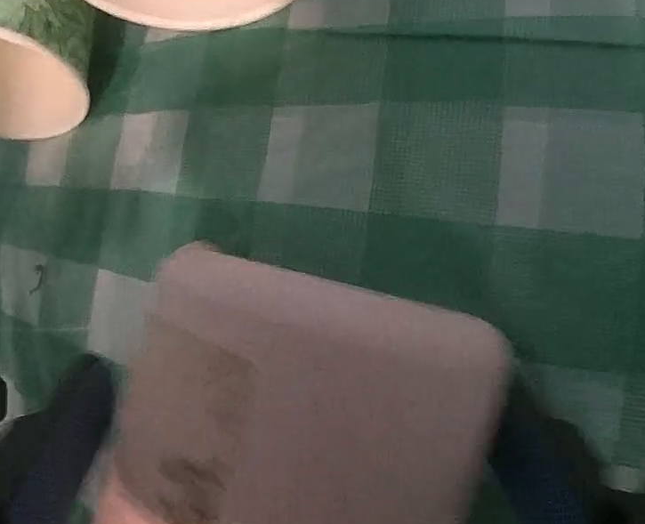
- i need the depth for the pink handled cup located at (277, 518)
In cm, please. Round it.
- 7 centimeters
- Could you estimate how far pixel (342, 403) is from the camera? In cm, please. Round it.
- 8 centimeters
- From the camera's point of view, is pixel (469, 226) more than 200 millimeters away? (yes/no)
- No
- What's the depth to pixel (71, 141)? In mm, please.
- 213 millimeters
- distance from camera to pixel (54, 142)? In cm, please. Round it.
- 22 centimeters
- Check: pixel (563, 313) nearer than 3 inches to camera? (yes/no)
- No
